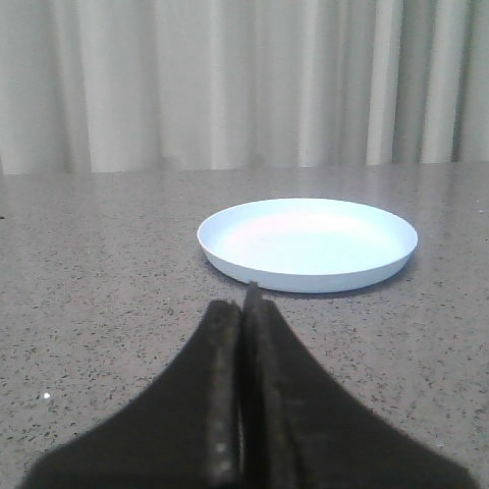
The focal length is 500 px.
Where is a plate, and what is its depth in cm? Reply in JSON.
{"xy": [307, 243], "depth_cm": 45.3}
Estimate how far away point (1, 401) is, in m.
0.26
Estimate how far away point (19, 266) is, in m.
0.42
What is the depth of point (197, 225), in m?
0.51
